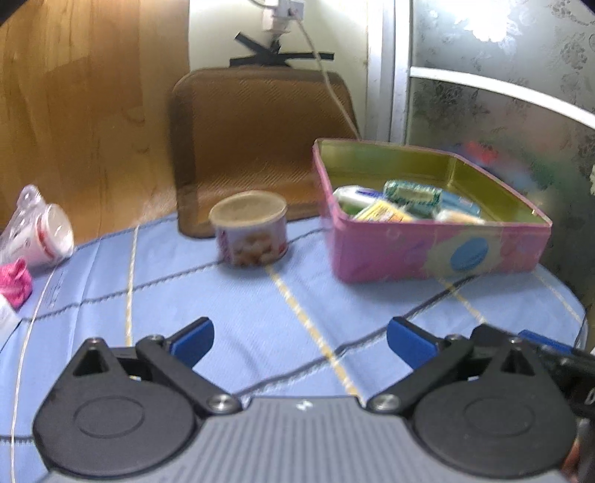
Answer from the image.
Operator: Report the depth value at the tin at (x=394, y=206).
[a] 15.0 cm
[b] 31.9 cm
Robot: b
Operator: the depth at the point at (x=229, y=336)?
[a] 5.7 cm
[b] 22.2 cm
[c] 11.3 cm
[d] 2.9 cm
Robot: b
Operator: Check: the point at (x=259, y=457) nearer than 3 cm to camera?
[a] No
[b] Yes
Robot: a
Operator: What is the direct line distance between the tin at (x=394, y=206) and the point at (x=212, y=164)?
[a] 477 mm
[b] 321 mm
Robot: b
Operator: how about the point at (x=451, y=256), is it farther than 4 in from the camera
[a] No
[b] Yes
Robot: b
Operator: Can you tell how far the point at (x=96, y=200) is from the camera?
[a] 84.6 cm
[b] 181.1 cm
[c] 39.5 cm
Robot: c
